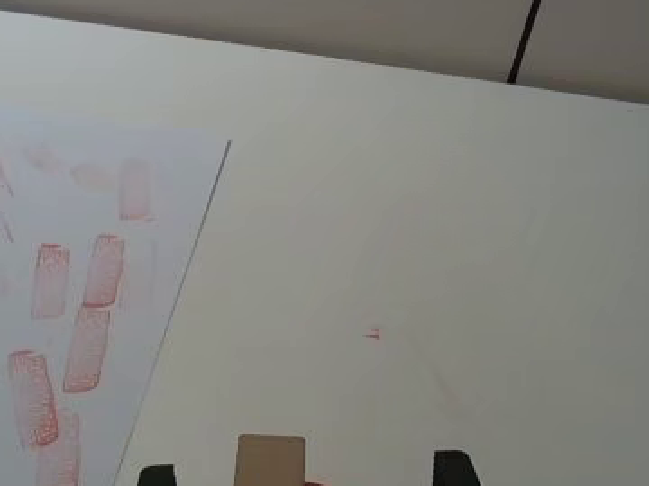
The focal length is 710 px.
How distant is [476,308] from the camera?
28.6 centimetres

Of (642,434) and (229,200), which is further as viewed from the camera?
(229,200)

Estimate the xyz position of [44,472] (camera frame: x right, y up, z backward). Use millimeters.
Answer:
(-89, -73, -216)

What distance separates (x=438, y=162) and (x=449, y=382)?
0.12 m

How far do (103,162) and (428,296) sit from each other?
157 millimetres

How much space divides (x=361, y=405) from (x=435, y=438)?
0.091 ft

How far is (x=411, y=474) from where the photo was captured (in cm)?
23.1

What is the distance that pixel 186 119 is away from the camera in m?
0.35

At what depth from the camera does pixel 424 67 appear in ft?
1.36

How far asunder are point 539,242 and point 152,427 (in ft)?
0.60

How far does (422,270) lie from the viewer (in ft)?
0.97

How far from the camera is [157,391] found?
242mm

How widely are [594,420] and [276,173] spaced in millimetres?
169

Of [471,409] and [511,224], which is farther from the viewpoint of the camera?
[511,224]

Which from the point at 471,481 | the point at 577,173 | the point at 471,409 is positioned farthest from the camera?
the point at 577,173

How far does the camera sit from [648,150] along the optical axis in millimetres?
370

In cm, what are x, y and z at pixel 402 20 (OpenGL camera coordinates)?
(4.2, 12.1, -39.9)

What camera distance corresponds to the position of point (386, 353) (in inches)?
10.44

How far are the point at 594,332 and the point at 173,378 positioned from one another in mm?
165

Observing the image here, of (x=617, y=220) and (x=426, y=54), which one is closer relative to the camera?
(x=617, y=220)

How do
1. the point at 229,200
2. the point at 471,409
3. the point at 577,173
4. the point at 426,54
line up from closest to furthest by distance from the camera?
the point at 471,409, the point at 229,200, the point at 577,173, the point at 426,54

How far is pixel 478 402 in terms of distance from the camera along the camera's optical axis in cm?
25.5

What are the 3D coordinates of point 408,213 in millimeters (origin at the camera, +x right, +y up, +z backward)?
(37, 13, -320)
